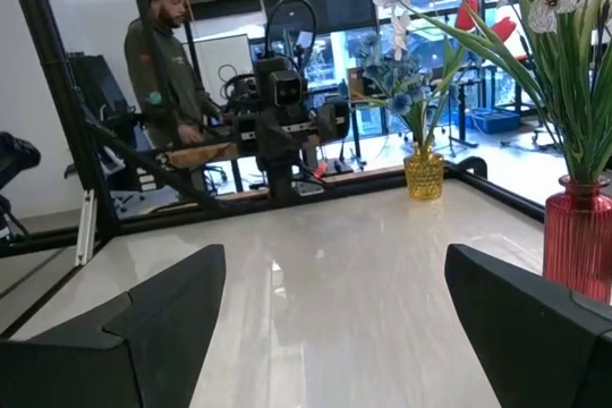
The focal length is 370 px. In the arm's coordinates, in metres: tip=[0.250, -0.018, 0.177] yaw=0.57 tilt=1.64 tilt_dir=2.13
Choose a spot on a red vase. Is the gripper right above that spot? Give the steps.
Red vase: at (581, 210)
Going straight down, the gripper lands: below the picture
Offset right in the picture ≈ 0.203 m
Offset up in the picture ≈ 0.183 m
Picture right, in the arm's axes = (cos(yaw), sin(yaw)) = (cos(0.57), sin(0.57)) = (0.842, 0.540)
Picture up, in the arm's axes = (-sin(yaw), cos(yaw)) = (-0.540, 0.842)
Move = offset right × picture right + offset up × picture up = 0.203 × (0.842, 0.540) + 0.183 × (-0.540, 0.842) = (0.072, 0.264) m
Goal = tip + move = (0.250, -0.018) + (0.072, 0.264) = (0.322, 0.246) m
Length of the move = √(0.072² + 0.264²) = 0.274 m
Lined up (within 0.02 m)? 0.274 ≥ 0.02, so no
